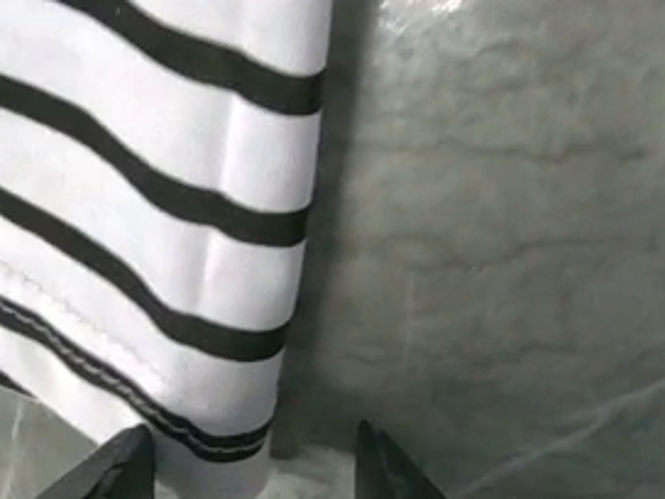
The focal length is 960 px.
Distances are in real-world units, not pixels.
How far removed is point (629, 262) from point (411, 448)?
47 millimetres

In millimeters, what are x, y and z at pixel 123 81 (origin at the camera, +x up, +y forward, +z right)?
(21, 125, -27)

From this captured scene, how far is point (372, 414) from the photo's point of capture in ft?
0.476

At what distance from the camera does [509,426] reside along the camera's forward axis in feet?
0.443

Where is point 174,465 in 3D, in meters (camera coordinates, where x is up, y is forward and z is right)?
(-0.033, 0.146, -0.024)

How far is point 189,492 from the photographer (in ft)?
0.484

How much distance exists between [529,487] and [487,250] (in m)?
0.038

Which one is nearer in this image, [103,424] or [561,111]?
[561,111]

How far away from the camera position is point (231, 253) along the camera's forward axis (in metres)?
0.126

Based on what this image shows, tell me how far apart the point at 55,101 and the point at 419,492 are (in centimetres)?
7.2

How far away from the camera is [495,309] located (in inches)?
5.02

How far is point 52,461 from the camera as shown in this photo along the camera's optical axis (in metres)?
0.188

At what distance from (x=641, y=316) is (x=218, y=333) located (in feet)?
0.180

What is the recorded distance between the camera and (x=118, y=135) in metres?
0.129

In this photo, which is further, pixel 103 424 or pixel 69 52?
pixel 103 424

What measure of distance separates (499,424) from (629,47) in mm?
55

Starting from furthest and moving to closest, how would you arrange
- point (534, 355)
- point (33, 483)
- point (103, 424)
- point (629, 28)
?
point (33, 483), point (103, 424), point (534, 355), point (629, 28)

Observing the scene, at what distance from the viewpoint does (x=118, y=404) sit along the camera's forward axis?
0.486 ft

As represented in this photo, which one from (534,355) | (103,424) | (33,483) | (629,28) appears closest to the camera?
(629,28)

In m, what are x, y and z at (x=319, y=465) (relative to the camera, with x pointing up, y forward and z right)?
(-0.035, 0.155, -0.002)

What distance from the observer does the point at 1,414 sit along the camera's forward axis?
18.8cm

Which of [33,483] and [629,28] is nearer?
[629,28]
